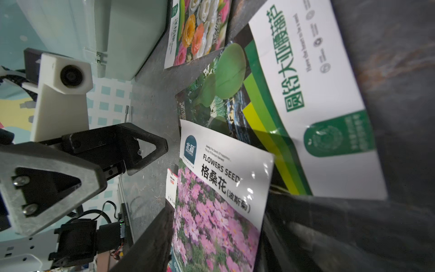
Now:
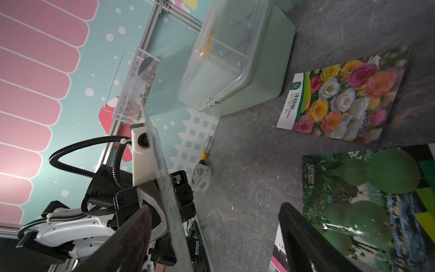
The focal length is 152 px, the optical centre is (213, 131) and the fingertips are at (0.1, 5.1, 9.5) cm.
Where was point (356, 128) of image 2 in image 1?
[211, 35]
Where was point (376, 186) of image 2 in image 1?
[220, 97]
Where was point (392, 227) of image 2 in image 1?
[231, 135]
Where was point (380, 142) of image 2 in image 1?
[226, 42]
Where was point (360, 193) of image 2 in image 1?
[211, 112]
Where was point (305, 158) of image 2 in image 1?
[177, 97]
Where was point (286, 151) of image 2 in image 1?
[171, 93]
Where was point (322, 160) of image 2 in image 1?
[189, 93]
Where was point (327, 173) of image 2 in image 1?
[193, 105]
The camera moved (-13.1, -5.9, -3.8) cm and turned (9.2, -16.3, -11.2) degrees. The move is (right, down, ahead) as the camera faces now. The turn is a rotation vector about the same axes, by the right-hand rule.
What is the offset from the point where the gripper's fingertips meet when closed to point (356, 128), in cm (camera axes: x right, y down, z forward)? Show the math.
Same point in image 1: (211, 35)
Lens distortion: small
With the camera's turn undone = (211, 35) rotated by (-9.2, 16.3, 11.2) degrees = (270, 68)
Parallax in x = 270 − 356 = -86 px
Pixels from centre = 270 − 213 = 57 px
Depth = (focal length × move right − pixels from centre × move ahead) / parallax = (152 × (-13.1) − 57 × (-3.8)) / (-86) = (-1991.2 − (-216.6)) / (-86) = -1774.6 / (-86) = 20.6 cm
Right of the camera = (x − centre x) × depth / focal length = (356 − 213) × 20.6 / 152 = 19.4 cm
Down from the camera = (y − centre y) × depth / focal length = (128 − 131) × 20.6 / 152 = -0.4 cm
From the fingertips = (right, down, depth) − fingertips = (19.4, -0.4, 20.6) − (0.1, 5.1, 9.5) = (19.3, -5.5, 11.1) cm
If I closed now, would that point be between the fingertips? no
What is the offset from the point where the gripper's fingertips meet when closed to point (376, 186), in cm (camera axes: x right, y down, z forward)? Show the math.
Same point in image 1: (220, 97)
Lens distortion: small
With the camera's turn undone = (220, 97) rotated by (-9.2, 16.3, 11.2) degrees = (269, 127)
Parallax in x = 269 − 376 = -107 px
Pixels from centre = 269 − 213 = 56 px
Depth = (focal length × move right − pixels from centre × move ahead) / parallax = (152 × (-13.1) − 56 × (-3.8)) / (-107) = (-1991.2 − (-212.8)) / (-107) = -1778.4 / (-107) = 16.6 cm
Right of the camera ≈ 17.7 cm
Down from the camera ≈ 5.6 cm
From the fingertips = (right, down, depth) − fingertips = (17.7, 5.6, 16.6) − (0.1, 5.1, 9.5) = (17.6, 0.5, 7.1) cm
If I closed now, would that point be between the fingertips? no
